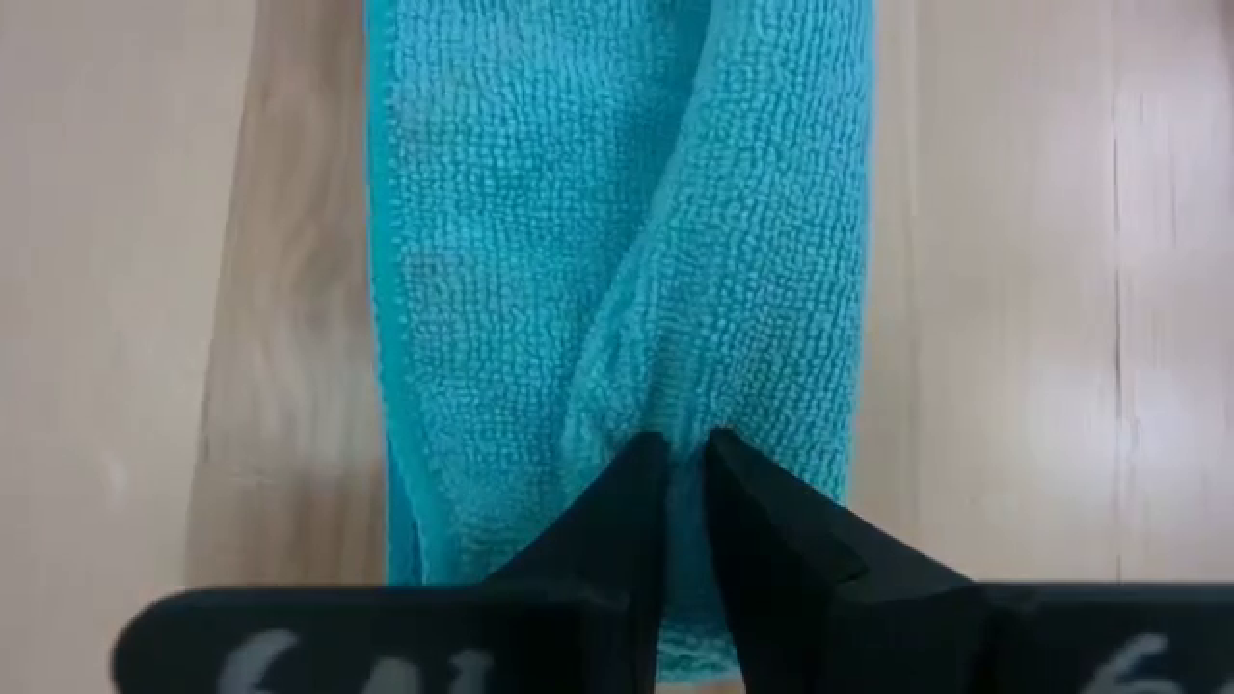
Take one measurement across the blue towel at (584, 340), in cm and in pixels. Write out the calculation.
True size ~ 8.5 cm
Edges: (378, 340), (858, 340)
Apparent size = 858 - 378 = 480 px
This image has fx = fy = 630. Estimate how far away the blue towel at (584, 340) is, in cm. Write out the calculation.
Distance from the camera = focal length * true size / apparent size = 630 * 8.5 / 480 = 11.2 cm
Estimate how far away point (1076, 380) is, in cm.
14.7
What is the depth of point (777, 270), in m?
0.105
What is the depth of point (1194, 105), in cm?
15.6
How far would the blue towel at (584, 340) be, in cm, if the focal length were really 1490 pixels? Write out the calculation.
Distance from the camera = focal length * true size / apparent size = 1490 * 8.5 / 480 = 26.4 cm
